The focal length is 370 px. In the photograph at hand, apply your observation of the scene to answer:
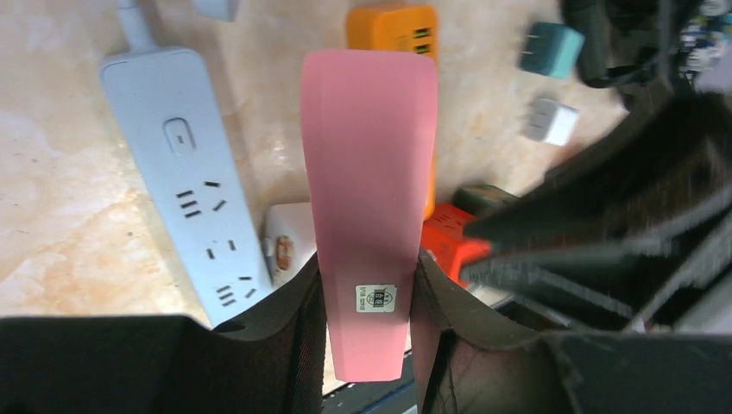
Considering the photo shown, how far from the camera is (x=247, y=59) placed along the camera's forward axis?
0.678 ft

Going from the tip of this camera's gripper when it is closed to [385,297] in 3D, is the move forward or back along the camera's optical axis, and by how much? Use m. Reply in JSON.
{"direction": "back", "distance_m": 0.023}

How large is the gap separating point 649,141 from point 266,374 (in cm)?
17.6

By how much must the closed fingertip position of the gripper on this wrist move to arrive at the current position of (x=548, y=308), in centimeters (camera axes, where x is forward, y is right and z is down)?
(4.1, 9.0, 3.3)

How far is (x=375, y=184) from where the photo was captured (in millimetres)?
94

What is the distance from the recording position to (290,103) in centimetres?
23.2

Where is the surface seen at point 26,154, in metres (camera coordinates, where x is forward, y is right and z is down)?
(0.171, -0.160, -0.024)

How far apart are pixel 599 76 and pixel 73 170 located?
0.45 meters

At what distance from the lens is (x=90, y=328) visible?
1.35 inches

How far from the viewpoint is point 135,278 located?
22.5cm

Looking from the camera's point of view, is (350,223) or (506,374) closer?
(506,374)

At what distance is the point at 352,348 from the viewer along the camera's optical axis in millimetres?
148

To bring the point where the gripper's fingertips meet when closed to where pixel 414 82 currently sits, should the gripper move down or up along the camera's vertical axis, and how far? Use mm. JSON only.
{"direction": "up", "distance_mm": 48}

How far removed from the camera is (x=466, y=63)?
0.30m

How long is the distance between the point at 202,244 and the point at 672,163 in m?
0.23

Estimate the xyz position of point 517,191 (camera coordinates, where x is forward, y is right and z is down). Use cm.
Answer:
(43.2, 16.9, -1.9)

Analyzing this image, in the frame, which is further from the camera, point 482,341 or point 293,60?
point 293,60

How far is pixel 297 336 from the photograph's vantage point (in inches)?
3.08

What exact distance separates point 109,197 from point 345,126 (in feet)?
0.58

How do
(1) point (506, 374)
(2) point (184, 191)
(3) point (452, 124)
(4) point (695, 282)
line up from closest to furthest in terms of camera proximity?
1. (1) point (506, 374)
2. (4) point (695, 282)
3. (2) point (184, 191)
4. (3) point (452, 124)

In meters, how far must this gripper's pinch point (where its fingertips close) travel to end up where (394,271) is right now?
0.03

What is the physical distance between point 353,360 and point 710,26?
1.680 ft

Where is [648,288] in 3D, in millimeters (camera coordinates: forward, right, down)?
(151, 113, 33)

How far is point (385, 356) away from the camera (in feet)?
0.51

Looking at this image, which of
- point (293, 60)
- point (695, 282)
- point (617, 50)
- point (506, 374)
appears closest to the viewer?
point (506, 374)

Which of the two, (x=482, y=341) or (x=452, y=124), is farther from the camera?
(x=452, y=124)

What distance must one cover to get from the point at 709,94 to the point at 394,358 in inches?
6.41
